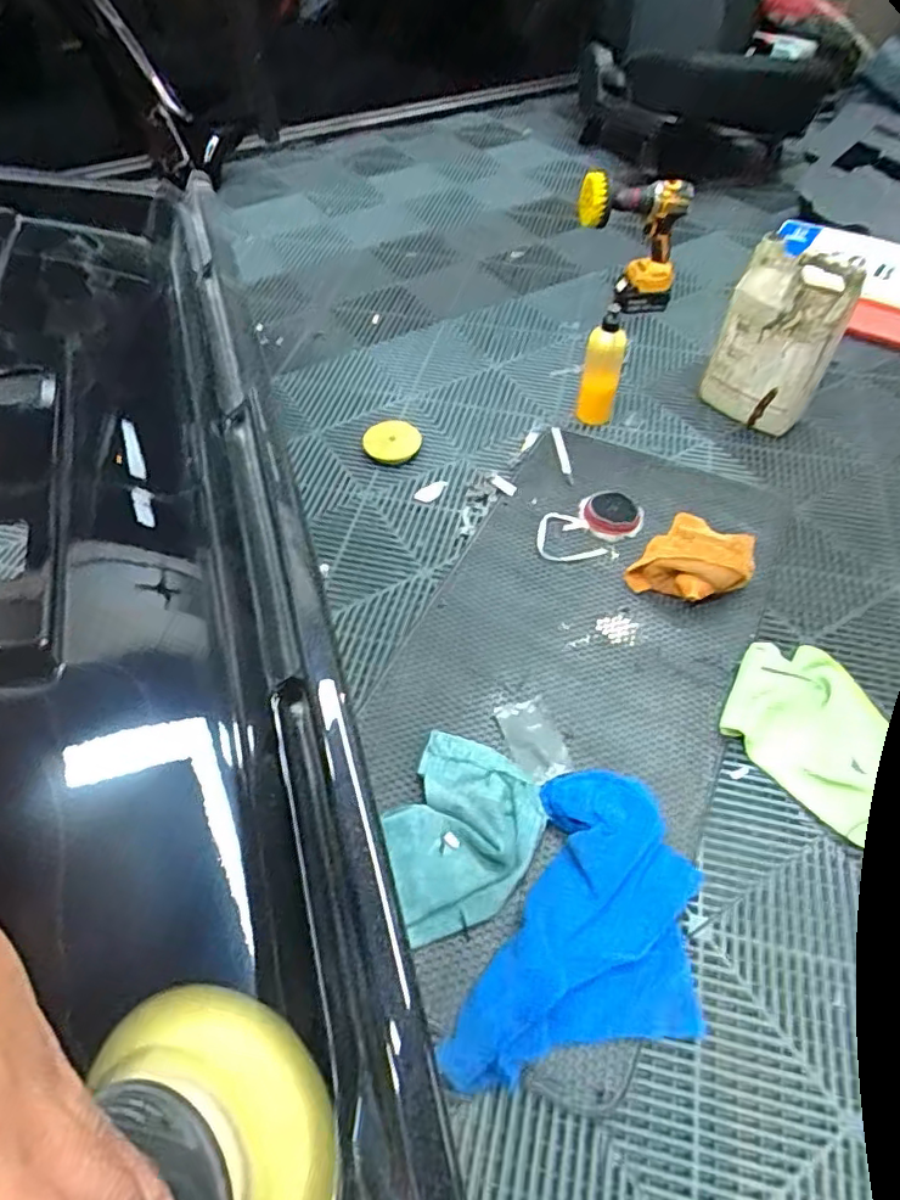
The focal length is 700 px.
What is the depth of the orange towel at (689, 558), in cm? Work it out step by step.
Edge pixels: (625, 570), (755, 570)
True size: about 18.4 cm
Apparent size = 755 - 625 = 130 px
Depth = focal length * true size / apparent size = 700 * 18.4 / 130 = 99.1 cm
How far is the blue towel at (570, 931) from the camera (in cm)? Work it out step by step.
Edge pixels: (636, 780), (451, 1088)
True size: about 37.5 cm
Apparent size = sqrt((636 - 451)^2 + (1088 - 780)^2) = 359 px
Depth = focal length * true size / apparent size = 700 * 37.5 / 359 = 73.1 cm
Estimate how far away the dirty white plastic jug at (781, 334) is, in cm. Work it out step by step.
Edge pixels: (822, 254), (746, 429)
True size: about 33.2 cm
Apparent size = sqrt((822 - 746)^2 + (429 - 254)^2) = 191 px
Depth = focal length * true size / apparent size = 700 * 33.2 / 191 = 121.7 cm
